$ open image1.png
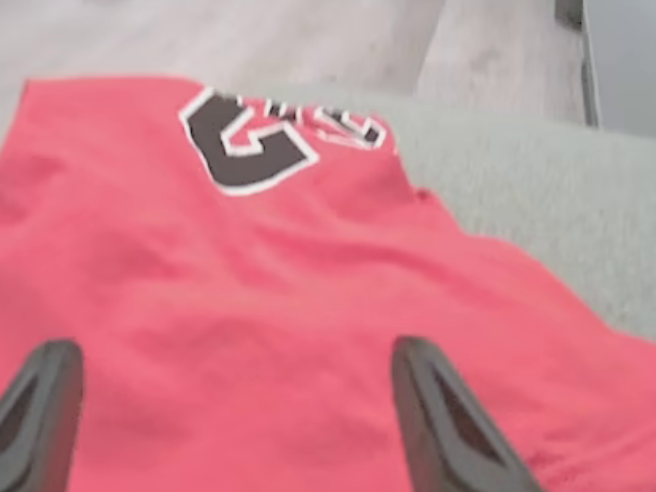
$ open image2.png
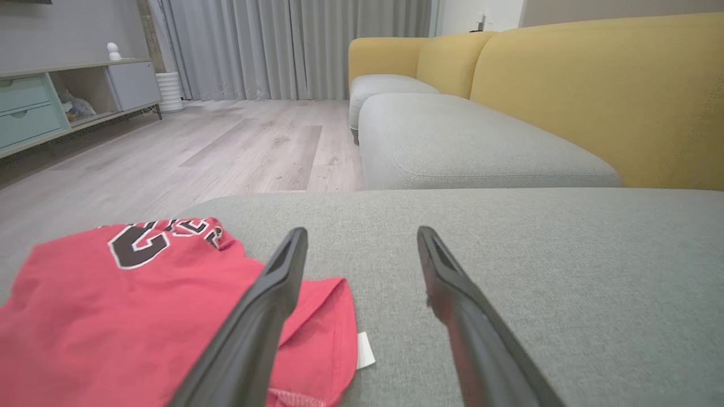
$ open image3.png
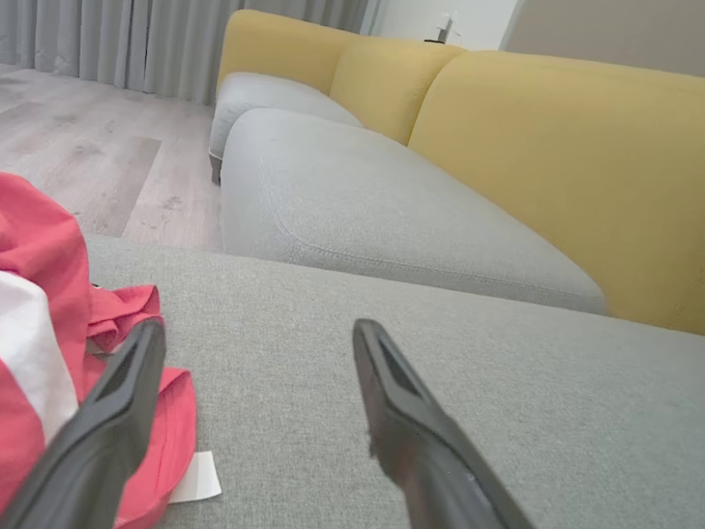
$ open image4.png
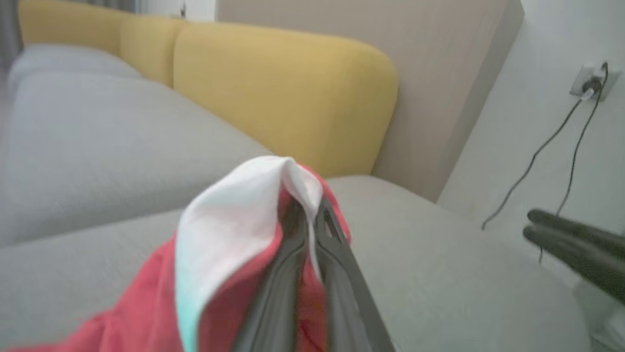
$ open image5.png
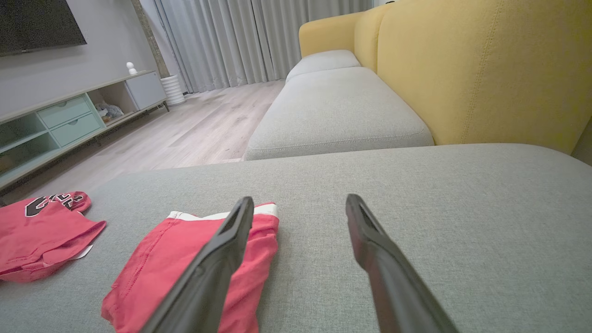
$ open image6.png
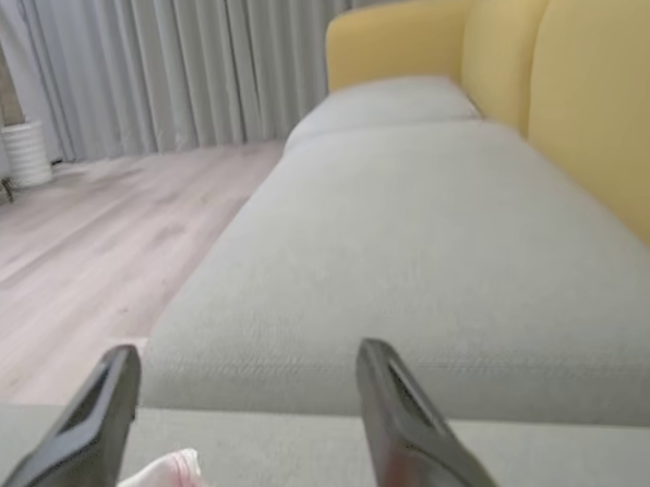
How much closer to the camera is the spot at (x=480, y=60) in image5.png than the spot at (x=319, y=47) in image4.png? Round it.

20 cm.

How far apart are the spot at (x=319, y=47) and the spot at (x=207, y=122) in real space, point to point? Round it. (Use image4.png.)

41 cm.

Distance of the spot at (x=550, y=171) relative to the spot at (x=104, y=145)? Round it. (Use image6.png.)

359 cm.

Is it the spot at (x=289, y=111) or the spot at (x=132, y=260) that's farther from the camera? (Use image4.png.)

The spot at (x=289, y=111).

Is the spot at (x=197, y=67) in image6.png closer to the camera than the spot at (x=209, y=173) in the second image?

No.

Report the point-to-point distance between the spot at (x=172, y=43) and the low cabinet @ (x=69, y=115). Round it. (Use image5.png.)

237 cm.

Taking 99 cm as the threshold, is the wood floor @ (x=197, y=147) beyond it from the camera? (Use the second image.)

Yes.

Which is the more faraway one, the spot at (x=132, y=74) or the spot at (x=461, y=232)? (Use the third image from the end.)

The spot at (x=132, y=74).

